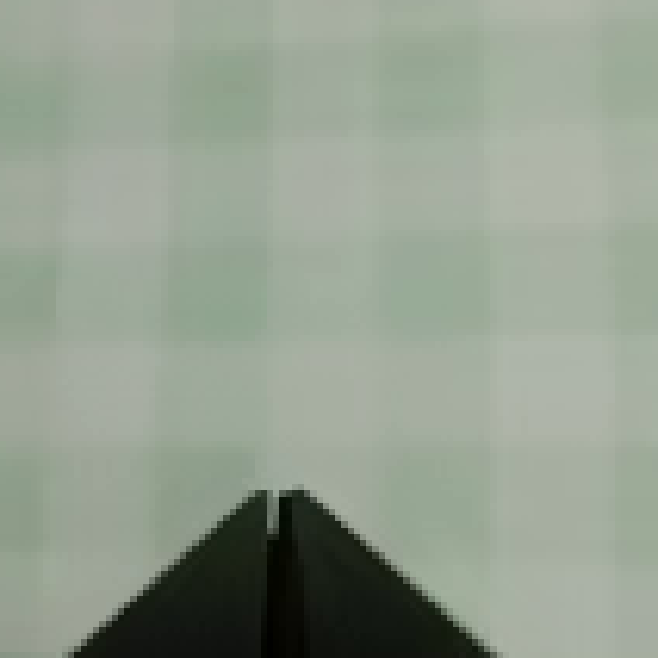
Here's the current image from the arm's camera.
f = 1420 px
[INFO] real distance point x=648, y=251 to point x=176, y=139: 178 mm
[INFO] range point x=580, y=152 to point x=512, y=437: 103 mm
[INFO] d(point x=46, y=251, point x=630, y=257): 214 mm
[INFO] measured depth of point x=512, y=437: 490 mm
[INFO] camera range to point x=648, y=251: 492 mm
